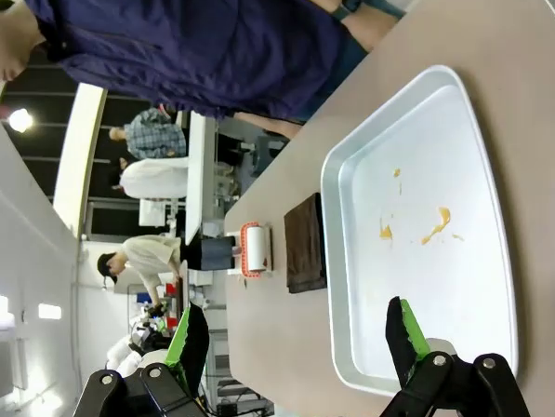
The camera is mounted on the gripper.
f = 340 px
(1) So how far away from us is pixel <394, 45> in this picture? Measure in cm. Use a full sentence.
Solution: Pixel <394, 45> lies at roughly 42.3 cm from the camera.
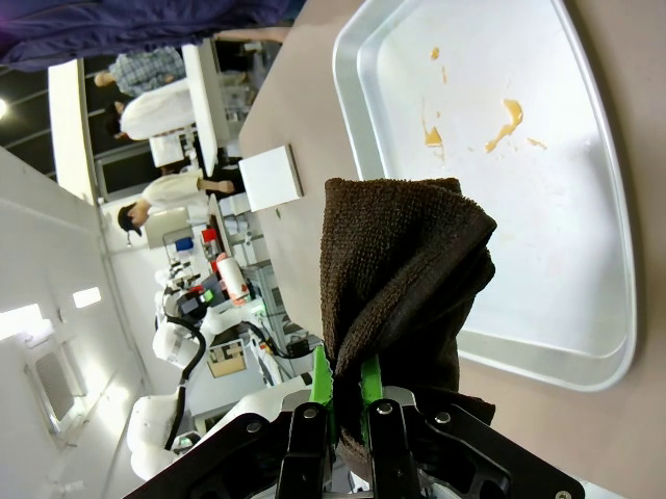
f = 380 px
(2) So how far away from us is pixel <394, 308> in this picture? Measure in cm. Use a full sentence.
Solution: Pixel <394, 308> lies at roughly 11.9 cm from the camera.
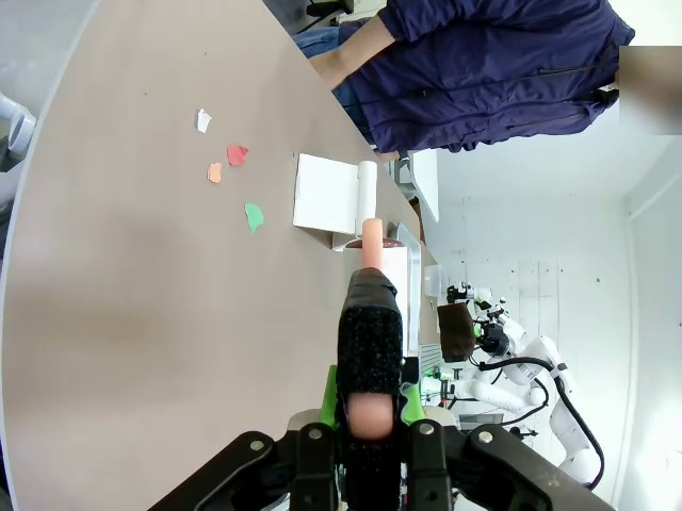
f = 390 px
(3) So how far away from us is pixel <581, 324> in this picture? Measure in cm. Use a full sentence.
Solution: Pixel <581, 324> lies at roughly 319.1 cm from the camera.
